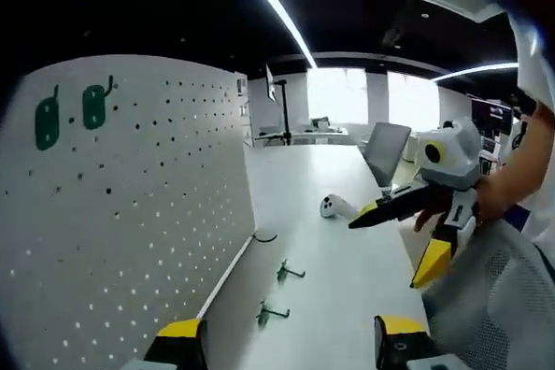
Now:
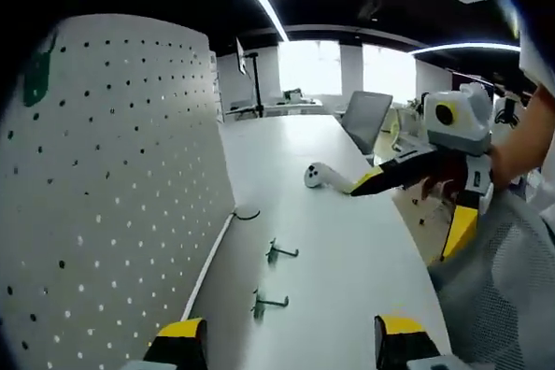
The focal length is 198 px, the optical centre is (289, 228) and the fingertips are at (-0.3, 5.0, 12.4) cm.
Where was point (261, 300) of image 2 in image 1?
[266, 309]
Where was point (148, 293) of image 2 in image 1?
[161, 303]
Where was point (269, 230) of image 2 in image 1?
[283, 251]
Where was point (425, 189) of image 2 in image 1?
[419, 222]
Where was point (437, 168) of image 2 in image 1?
[431, 202]
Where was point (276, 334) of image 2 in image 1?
[277, 340]
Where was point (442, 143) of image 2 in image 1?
[433, 179]
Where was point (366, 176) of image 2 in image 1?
[364, 210]
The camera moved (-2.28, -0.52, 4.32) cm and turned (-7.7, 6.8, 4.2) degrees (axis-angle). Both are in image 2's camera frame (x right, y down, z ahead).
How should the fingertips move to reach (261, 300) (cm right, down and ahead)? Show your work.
Match in image 1: (266, 309)
Lens distortion: too large to triangulate
Depth ≈ 23.7 cm
Right of the camera ≈ -3.5 cm
Down from the camera ≈ 9.1 cm
From the fingertips = (right, down, depth) - fingertips = (-3.5, 9.1, 23.7) - (-0.3, 5.0, 12.4) = (-3.2, 4.1, 11.3) cm
Would the fingertips close on that exact spot? no
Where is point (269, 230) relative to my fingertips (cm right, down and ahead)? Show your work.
Match in image 1: (283, 251)
Lens distortion: small
Without the rotation = (283, 251) rotated by (7.7, -6.8, -4.2) degrees = (260, 226)
Parallax in x = 260 - 269 = -9 px, too small to triangulate
Depth ≈ 36.0 cm
Right of the camera = (x - centre x) · depth / focal length = (269 - 289) · 36.0 / 198 = -3.6 cm
Down from the camera = (y - centre y) · depth / focal length = (230 - 228) · 36.0 / 198 = 0.4 cm
From the fingertips = (right, down, depth) - fingertips = (-3.6, 0.4, 36.0) - (-0.3, 5.0, 12.4) = (-3.3, -4.6, 23.6) cm
Would the fingertips close on that exact spot? no
